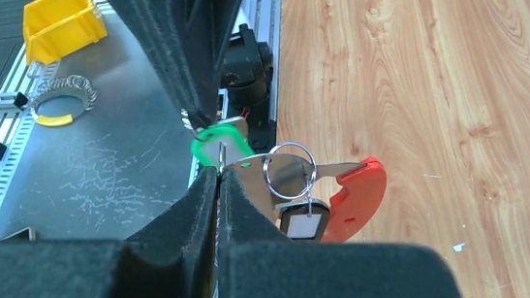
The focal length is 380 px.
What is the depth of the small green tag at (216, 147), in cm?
15.8
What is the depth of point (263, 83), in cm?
57.4
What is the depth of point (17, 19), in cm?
238.7
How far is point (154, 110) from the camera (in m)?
0.667
